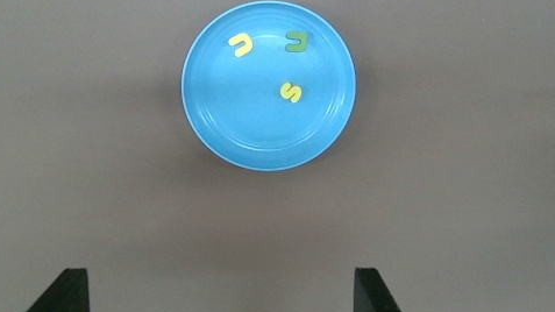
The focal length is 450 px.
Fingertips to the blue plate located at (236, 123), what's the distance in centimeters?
37.9 centimetres.
